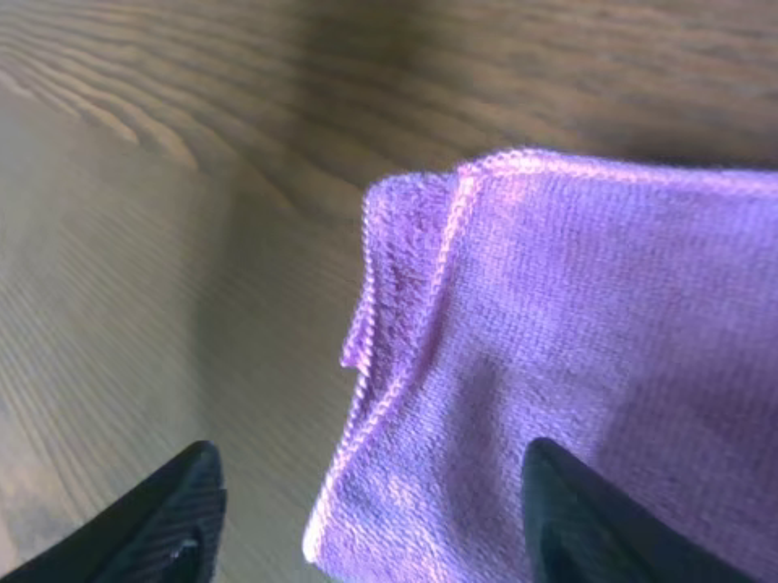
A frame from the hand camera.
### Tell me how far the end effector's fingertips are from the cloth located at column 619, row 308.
6.1 cm

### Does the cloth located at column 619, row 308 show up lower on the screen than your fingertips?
no

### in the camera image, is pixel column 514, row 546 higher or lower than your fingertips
lower

